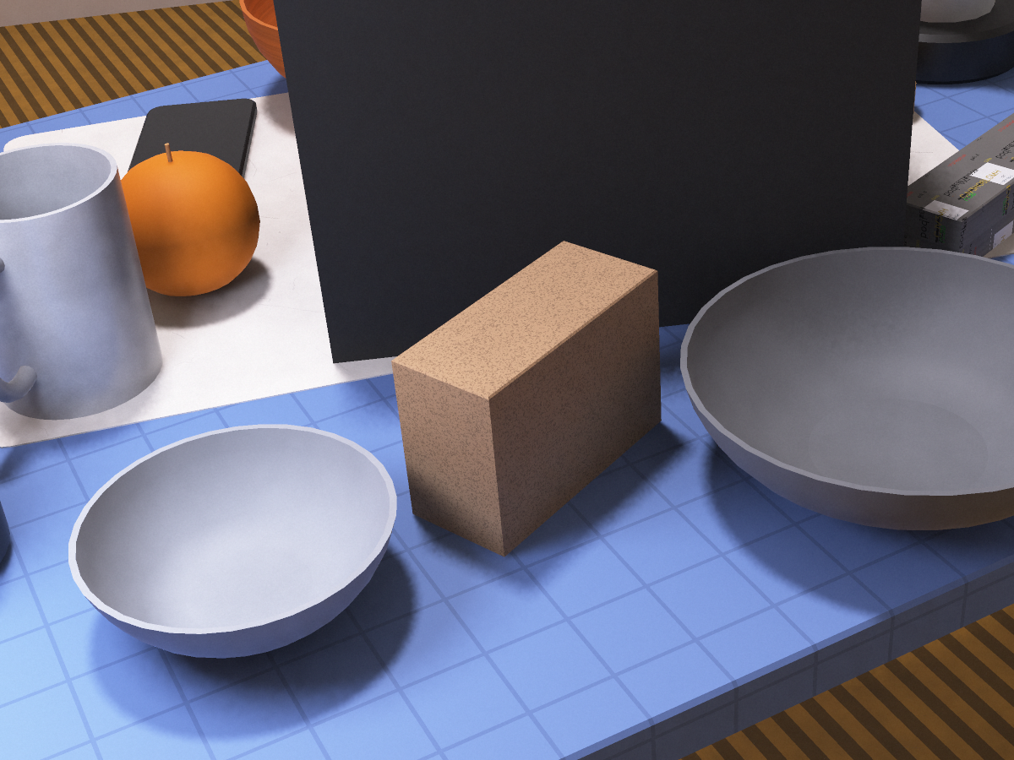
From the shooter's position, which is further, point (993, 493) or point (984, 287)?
point (984, 287)

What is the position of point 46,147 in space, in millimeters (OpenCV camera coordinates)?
(-235, -119, 799)

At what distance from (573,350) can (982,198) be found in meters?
0.29

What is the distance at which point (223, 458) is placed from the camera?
2.304 ft

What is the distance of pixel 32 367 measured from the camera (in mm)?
776

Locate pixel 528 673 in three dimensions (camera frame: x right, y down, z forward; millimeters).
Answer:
(9, 116, 620)

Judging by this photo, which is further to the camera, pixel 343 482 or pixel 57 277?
pixel 57 277

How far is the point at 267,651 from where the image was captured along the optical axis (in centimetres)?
62.3

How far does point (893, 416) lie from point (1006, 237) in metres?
0.19

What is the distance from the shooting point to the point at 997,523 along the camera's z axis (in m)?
0.67

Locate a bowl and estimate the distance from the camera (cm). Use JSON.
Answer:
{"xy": [234, 539], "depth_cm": 69.7}

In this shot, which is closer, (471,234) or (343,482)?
(343,482)

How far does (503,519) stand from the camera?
0.67 m

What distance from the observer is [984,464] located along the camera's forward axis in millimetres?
702

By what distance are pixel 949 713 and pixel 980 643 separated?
0.13m

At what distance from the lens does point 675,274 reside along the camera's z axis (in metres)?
0.81

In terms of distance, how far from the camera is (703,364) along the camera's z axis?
72.2 centimetres

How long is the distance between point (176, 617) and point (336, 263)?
21.0 centimetres
